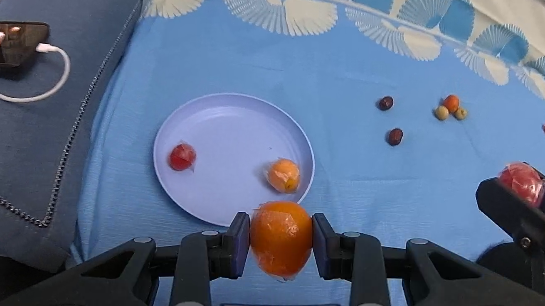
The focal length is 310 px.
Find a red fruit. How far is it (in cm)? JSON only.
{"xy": [182, 157], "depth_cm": 35.0}
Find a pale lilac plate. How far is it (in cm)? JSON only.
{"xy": [217, 200], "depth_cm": 35.0}
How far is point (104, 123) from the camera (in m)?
0.36
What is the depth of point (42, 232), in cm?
21.5
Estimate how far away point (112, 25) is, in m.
0.41
